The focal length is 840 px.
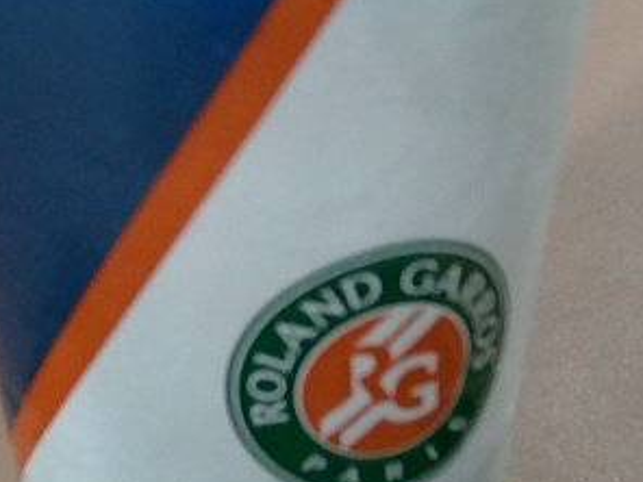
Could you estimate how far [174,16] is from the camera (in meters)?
0.060

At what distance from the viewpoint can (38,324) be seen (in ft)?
0.268

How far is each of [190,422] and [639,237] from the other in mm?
208

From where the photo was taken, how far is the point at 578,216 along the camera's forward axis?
26.4 cm

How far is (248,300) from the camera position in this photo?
2.87 inches

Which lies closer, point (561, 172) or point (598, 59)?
point (561, 172)

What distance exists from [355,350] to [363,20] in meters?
0.031

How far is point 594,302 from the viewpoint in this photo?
0.240 m

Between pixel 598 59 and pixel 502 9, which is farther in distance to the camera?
pixel 598 59

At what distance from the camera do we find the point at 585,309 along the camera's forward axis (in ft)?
0.783

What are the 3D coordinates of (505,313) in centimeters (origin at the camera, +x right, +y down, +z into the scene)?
(1.9, 0.7, 8.6)

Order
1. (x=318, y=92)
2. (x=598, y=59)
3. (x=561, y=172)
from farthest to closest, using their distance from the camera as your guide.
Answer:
(x=598, y=59) → (x=561, y=172) → (x=318, y=92)

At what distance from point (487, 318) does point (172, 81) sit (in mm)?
40

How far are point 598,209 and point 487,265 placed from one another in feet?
0.653

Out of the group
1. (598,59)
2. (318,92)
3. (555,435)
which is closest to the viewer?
(318,92)

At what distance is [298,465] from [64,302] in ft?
0.090

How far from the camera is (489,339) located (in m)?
0.086

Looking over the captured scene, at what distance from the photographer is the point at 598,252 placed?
252 millimetres

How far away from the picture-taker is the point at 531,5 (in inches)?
2.64

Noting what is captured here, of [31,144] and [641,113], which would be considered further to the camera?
[641,113]

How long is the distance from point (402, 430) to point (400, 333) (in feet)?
0.040

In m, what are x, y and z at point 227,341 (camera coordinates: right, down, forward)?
(-0.008, 0.009, 0.075)

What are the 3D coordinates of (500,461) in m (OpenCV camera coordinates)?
(0.022, 0.027, 0.103)
